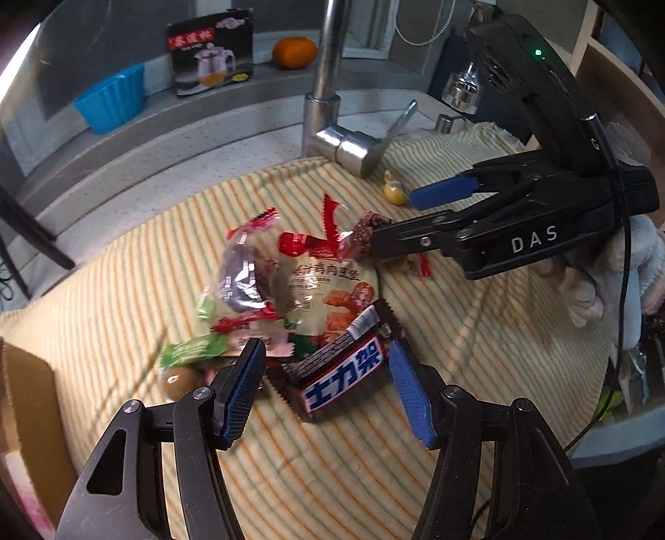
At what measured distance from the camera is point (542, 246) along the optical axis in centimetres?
7.6

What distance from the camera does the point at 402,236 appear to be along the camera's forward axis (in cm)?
13.1

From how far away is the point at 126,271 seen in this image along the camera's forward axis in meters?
0.167

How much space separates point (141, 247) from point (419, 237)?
219 millimetres

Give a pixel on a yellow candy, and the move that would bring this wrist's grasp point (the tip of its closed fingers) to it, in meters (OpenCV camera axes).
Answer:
[395,192], offset (0.062, -0.111, 0.090)

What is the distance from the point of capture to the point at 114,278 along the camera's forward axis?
0.162 metres

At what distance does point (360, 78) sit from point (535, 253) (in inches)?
16.95

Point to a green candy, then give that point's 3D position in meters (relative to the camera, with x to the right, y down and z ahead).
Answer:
[191, 349], at (-0.083, 0.045, 0.136)

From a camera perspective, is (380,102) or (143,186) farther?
(380,102)

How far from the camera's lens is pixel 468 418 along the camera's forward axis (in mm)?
59

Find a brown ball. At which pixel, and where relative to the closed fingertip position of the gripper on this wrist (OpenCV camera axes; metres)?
[179,380], offset (-0.086, 0.026, -0.009)

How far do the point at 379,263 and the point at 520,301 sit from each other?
0.496ft

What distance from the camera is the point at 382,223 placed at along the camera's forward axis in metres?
0.175

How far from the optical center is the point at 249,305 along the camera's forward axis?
13.0 centimetres

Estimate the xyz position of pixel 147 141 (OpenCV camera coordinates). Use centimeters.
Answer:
(-23.6, -17.7, 23.9)

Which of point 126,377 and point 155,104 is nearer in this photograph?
point 126,377

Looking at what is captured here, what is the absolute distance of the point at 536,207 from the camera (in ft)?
0.234

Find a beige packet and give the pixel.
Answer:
(332,290)

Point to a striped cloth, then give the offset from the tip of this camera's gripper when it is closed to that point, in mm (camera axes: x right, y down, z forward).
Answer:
[124, 299], offset (-160, -16, 24)

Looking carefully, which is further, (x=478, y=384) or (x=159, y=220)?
(x=159, y=220)

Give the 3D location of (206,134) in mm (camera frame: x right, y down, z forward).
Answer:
(-165, -194, 283)

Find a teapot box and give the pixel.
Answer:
[212,50]

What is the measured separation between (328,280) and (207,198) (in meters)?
0.146
